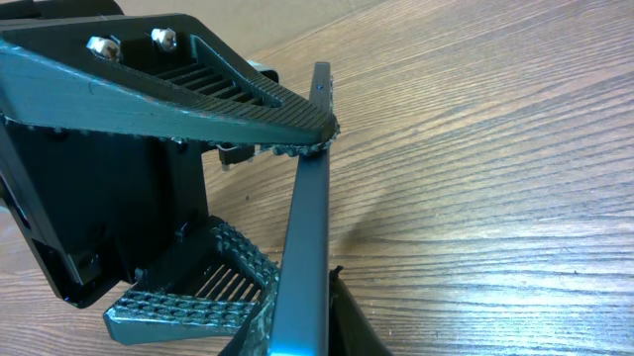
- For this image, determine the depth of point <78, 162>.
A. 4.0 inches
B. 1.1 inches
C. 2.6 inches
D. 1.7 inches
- A
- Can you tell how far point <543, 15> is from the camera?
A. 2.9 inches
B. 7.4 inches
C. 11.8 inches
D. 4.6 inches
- C
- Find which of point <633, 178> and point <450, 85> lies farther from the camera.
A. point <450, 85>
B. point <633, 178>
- A
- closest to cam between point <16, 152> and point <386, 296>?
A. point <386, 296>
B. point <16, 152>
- B
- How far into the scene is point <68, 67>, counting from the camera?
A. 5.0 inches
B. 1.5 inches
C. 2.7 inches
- C
